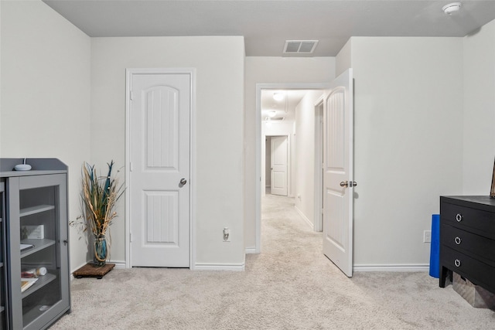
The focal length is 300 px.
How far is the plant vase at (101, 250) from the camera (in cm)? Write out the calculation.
Opposite edges: (100, 235), (100, 266)
Physical size ≈ 30.1 cm
Size in pixels = 266 - 235 = 31 px
Depth = focal length · physical size / size in pixels = 300 · 30.1 / 31 = 291.3 cm
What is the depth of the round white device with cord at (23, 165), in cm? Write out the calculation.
Opposite edges: (13, 168), (31, 168)
Physical size ≈ 12.9 cm
Size in pixels = 31 - 13 = 18 px
Depth = focal length · physical size / size in pixels = 300 · 12.9 / 18 = 215.0 cm
